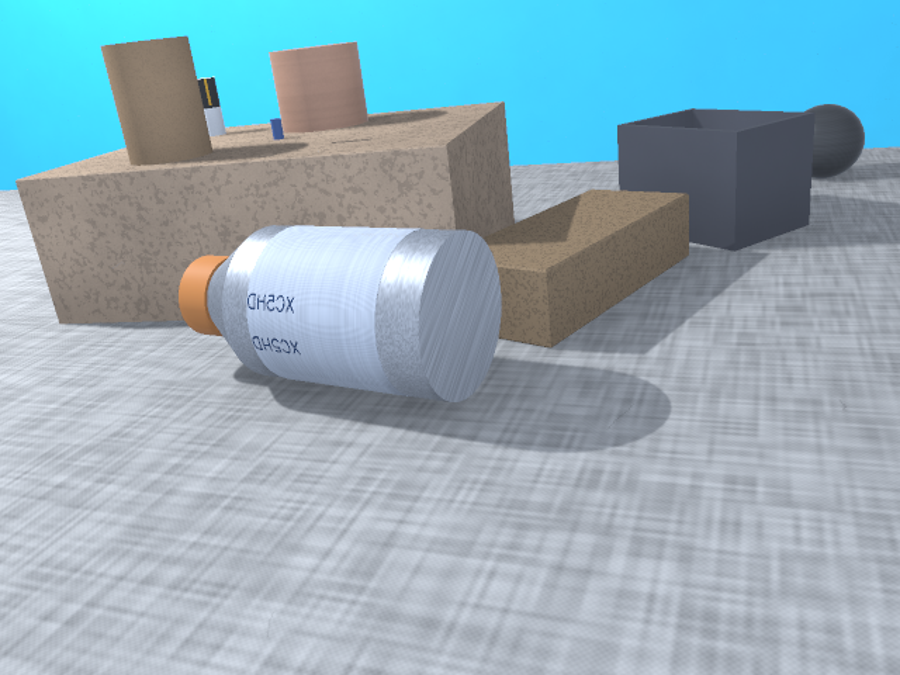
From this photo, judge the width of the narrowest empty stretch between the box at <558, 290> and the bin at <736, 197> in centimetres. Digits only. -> 2
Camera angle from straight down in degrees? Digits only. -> 69
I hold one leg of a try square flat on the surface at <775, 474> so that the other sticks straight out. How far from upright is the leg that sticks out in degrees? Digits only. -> 0
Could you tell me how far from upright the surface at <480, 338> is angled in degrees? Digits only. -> 0
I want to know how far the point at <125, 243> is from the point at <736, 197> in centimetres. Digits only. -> 27
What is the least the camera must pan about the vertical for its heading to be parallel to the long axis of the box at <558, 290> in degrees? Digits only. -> 41
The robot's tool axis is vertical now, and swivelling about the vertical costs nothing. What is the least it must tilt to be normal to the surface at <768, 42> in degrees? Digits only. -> 90
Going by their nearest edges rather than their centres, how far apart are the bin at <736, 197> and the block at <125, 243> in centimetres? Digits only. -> 6
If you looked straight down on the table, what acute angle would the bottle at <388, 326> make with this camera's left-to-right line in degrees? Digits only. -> 29
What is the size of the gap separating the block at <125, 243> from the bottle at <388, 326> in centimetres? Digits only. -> 3
